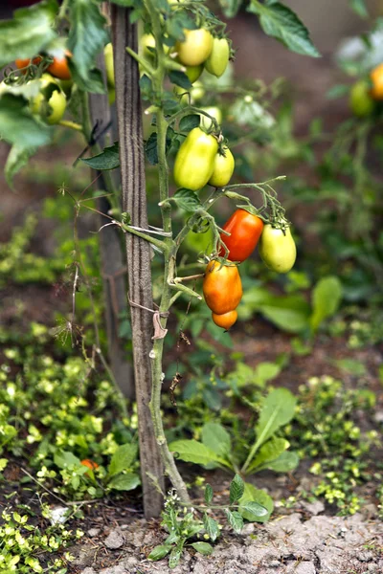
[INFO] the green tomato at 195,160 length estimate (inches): 3
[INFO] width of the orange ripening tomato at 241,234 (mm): 47
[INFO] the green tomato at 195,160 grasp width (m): 0.05
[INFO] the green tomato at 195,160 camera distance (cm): 113
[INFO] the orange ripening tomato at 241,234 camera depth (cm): 119
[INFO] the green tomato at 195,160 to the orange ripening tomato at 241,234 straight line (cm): 12
